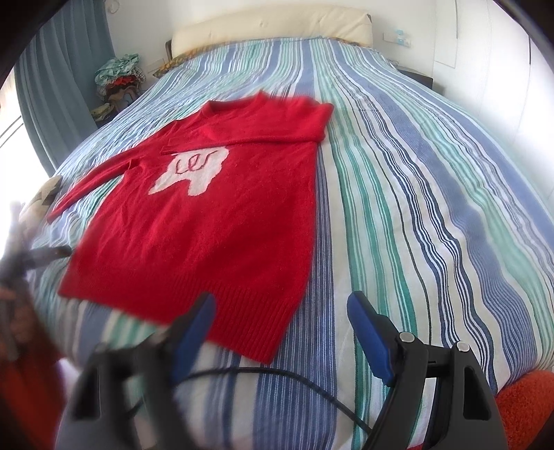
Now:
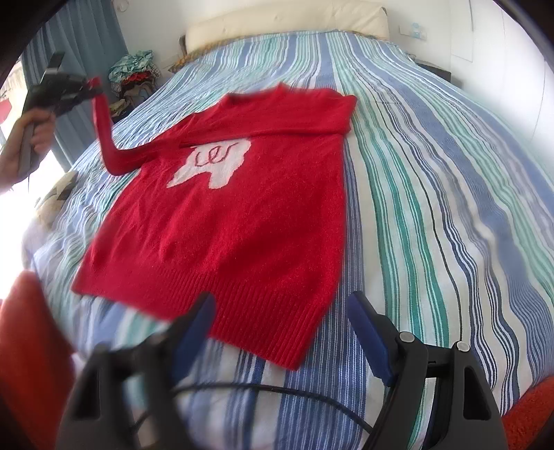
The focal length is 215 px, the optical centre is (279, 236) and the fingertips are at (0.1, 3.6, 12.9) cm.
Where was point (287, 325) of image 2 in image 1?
[260, 322]
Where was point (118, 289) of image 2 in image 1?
[103, 292]
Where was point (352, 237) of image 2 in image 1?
[322, 239]
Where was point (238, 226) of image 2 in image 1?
[215, 231]
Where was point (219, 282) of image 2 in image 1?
[196, 283]
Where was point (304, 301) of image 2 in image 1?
[275, 299]
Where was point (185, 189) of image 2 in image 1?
[166, 196]
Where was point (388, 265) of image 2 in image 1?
[356, 266]
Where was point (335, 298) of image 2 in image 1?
[304, 296]
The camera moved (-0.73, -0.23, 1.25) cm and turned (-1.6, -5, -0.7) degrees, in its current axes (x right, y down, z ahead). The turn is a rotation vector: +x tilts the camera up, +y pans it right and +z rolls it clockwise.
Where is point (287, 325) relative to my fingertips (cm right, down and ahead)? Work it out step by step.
Match in image 1: (260, 322)
Lens distortion: small
Without the rotation = (260, 322) rotated by (1.6, 5, 0.7) degrees = (278, 315)
Shift in y = 315 - 325 = -10 px
Pixels from centre = 315 - 236 = 79 px
Depth = (focal length * move down - pixels from centre * move ahead) / shift = (215 * (-0.23) - 79 * 1.25) / (-10) = (-49.45 - 98.75) / (-10) = -148.2 / (-10) = 14.8 cm
Right of the camera ~ 0.6 cm
Down from the camera ~ 6.6 cm
From the fingertips = (right, down, depth) - fingertips = (0.6, 6.6, 14.8) - (0.1, 3.6, 12.9) = (0.5, 3.0, 1.9) cm
Between the fingers? no
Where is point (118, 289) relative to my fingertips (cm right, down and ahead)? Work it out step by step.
Match in image 1: (103, 292)
Lens distortion: too large to triangulate
Estimated depth ~ 17.6 cm
Right of the camera ~ -17.1 cm
Down from the camera ~ 5.7 cm
From the fingertips = (right, down, depth) - fingertips = (-17.1, 5.7, 17.6) - (0.1, 3.6, 12.9) = (-17.2, 2.1, 4.7) cm
Between the fingers? no
